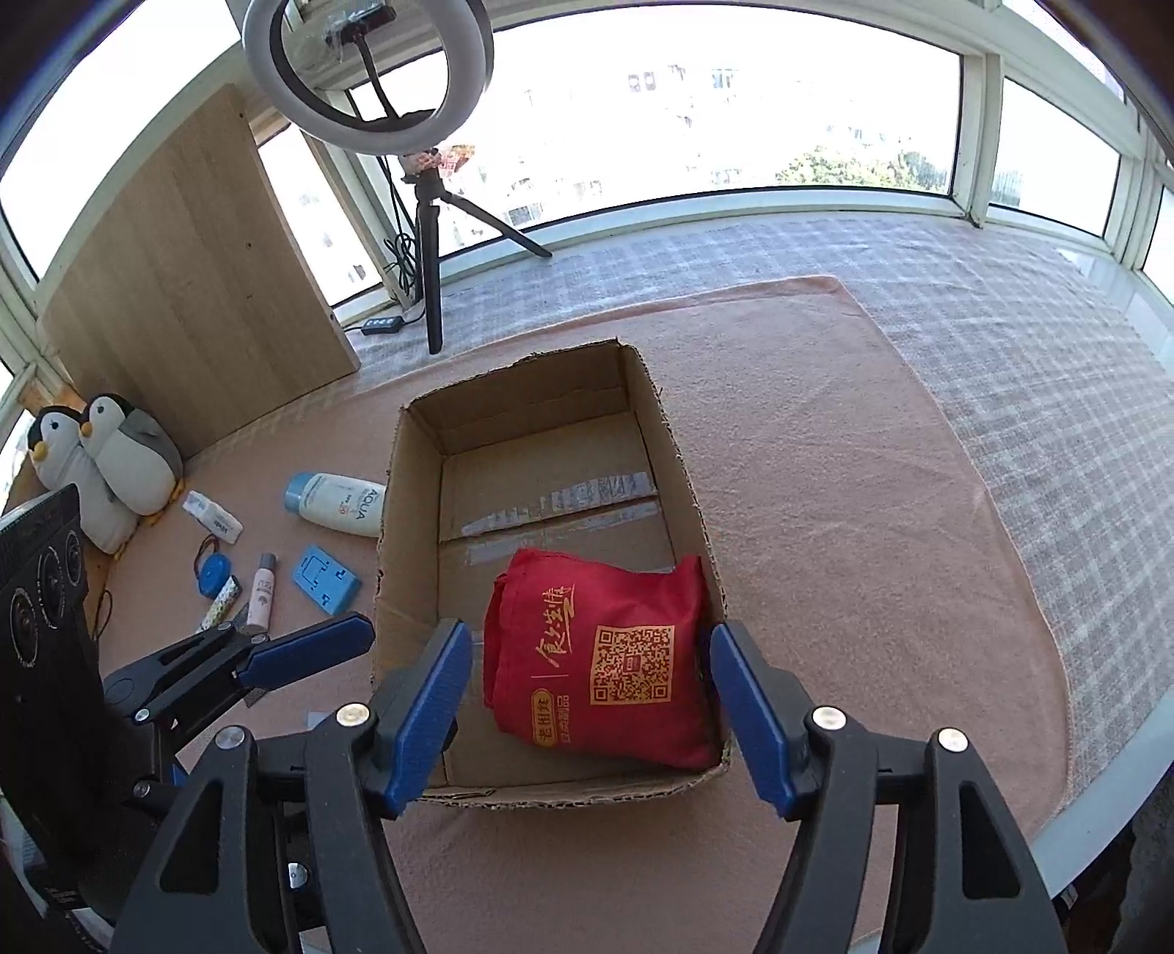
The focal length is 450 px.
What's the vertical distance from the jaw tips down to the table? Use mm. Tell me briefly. I'd estimate 123 mm.
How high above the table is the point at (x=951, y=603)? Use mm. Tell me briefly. Its height is 0 mm.
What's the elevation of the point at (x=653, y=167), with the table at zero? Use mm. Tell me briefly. Its height is 71 mm.
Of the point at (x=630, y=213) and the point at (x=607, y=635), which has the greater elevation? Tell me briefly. The point at (x=607, y=635) is higher.
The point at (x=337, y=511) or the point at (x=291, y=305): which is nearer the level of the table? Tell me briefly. It's the point at (x=337, y=511).
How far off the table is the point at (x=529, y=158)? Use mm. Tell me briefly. It's 120 mm up.
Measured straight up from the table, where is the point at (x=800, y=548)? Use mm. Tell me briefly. It's 0 mm up.
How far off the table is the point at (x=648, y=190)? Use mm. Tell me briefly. Its height is 39 mm.
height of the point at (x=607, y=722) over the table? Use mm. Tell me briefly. It's 47 mm up.
